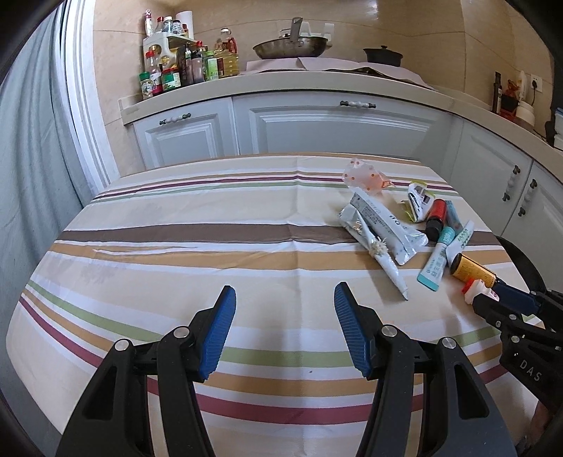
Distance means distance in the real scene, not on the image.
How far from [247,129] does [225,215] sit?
0.491 meters

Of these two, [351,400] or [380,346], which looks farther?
[351,400]

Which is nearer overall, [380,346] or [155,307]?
[380,346]

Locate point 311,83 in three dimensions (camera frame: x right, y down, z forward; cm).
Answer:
(8.1, -44.7, 51.5)

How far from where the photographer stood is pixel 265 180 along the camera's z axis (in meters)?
0.320

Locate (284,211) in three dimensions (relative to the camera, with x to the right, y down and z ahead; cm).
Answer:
(0.0, -3.0, 25.7)

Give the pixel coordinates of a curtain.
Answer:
(32, 158)

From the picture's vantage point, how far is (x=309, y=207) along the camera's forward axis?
0.261 meters

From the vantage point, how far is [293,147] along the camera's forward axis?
673 mm

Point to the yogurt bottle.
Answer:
[473,290]

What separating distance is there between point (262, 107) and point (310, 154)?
1.046 feet

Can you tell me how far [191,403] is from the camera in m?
0.043

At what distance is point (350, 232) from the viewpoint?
21.3 centimetres

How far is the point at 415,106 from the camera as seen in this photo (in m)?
0.536

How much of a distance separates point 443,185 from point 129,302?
48.7 cm

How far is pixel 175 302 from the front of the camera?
0.162 meters

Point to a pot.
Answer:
(384, 56)

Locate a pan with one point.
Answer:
(290, 47)

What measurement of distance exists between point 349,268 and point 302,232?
64 millimetres

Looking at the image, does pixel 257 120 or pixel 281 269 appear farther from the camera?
pixel 257 120

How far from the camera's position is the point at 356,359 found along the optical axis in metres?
0.075
